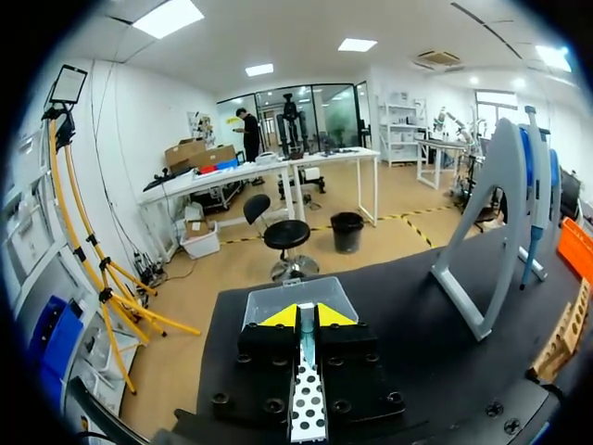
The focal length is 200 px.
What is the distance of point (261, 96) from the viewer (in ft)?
14.641

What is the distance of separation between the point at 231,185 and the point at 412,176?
3.282 m

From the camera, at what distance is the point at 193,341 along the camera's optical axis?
0.981 m

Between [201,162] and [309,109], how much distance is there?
3.765 m

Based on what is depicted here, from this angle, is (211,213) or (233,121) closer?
(211,213)

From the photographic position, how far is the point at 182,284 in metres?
1.472

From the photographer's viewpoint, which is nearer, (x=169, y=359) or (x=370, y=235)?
(x=169, y=359)

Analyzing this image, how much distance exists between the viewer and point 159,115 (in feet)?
6.352

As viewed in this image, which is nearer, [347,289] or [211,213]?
[347,289]

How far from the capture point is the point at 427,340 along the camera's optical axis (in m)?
0.198

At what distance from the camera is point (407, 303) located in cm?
26.0

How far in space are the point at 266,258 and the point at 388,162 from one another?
144.47 inches

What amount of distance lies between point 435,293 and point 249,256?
1663mm

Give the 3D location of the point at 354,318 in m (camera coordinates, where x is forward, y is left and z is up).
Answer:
(0.197, -0.052, -0.094)

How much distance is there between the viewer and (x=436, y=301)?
0.247 m

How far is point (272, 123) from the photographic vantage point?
4.911 m

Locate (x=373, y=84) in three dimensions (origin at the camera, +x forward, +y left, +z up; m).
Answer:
(3.388, -1.542, 3.387)
